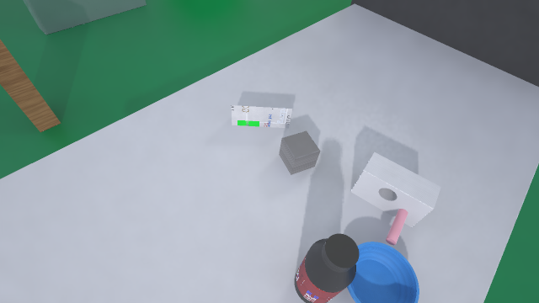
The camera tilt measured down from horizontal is 51 degrees.
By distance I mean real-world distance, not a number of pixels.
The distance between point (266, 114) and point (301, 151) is 3.9 in.
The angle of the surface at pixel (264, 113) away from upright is 0 degrees.
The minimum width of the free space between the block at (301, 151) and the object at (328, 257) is 5.1 in.
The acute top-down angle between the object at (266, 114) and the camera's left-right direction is 0 degrees.
